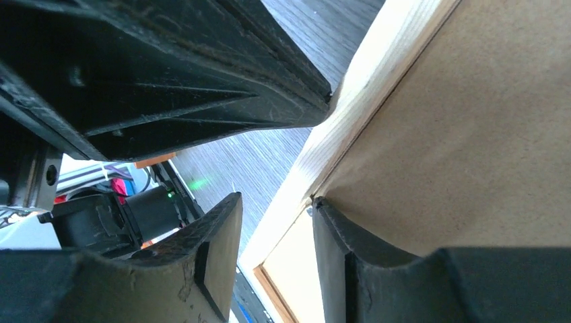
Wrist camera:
[request] what depth is the spot at pixel 146,70 at
[reply] roughly 73 millimeters
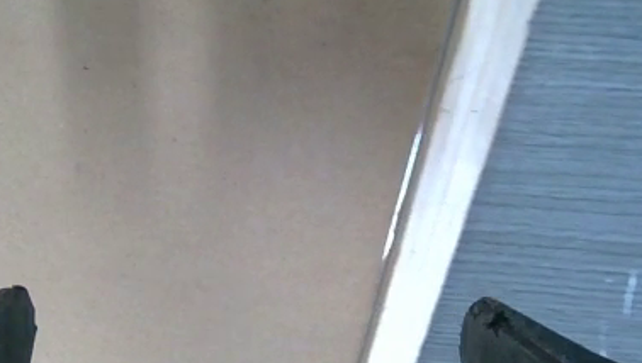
[request] what depth is the spot at pixel 102,219 at
[reply] roughly 224 millimeters
